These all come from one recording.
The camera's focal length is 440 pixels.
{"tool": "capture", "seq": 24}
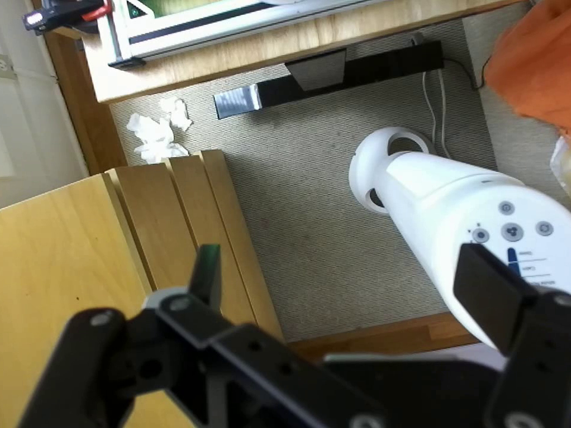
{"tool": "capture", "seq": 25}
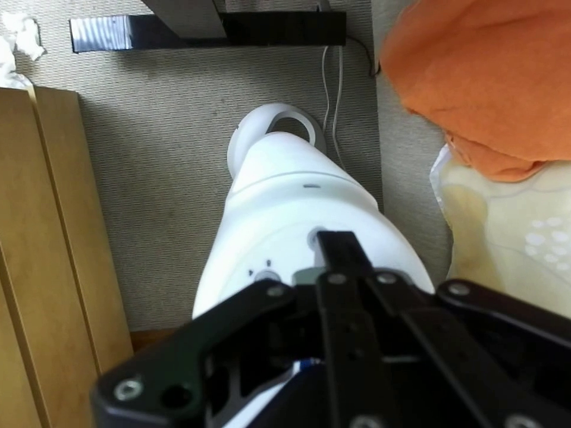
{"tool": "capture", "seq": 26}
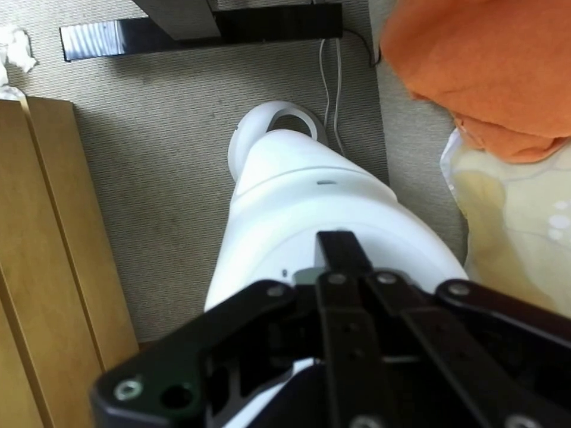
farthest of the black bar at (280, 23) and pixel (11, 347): black bar at (280, 23)
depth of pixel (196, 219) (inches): 45.4
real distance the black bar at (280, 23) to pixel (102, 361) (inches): 33.4
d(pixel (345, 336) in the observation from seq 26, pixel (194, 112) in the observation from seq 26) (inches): 42.0
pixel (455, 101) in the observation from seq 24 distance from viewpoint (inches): 49.0
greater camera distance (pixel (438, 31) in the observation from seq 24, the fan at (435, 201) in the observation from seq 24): pixel (438, 31) in the observation from seq 24
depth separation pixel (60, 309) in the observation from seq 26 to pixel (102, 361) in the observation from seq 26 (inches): 5.8
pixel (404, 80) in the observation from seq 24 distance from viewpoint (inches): 49.6
